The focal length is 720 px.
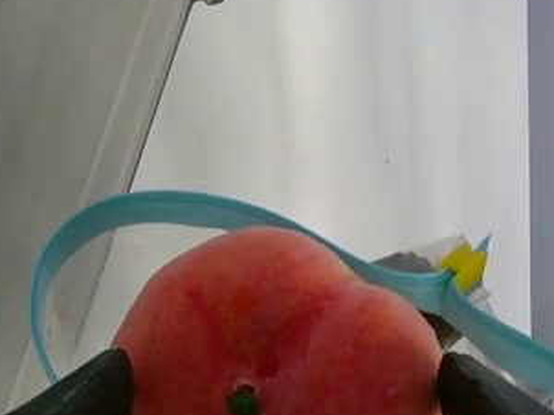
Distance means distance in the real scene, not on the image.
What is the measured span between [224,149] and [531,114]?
586 millimetres

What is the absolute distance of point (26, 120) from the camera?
1.138 ft

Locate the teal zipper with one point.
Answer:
(147, 208)

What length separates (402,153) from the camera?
24.26 inches

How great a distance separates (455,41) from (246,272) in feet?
1.94

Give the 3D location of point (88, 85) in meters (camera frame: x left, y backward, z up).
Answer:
(0.080, -0.314, 0.052)

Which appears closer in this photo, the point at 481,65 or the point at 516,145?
the point at 481,65

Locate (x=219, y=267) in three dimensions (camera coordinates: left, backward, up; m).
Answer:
(0.012, -0.151, -0.013)

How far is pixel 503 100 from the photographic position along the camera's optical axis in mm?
775

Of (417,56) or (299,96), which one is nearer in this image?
(299,96)

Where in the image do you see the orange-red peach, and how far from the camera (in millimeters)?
(287, 386), 137 millimeters

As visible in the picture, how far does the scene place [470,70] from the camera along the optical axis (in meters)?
0.71

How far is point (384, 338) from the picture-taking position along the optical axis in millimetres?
138

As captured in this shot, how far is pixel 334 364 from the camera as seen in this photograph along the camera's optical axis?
0.14 meters

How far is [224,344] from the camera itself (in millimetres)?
143

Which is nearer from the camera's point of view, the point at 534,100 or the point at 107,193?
the point at 107,193

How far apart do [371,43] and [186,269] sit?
0.46 metres

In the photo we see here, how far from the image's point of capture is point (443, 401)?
136 millimetres

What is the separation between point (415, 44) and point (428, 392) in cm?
53.0
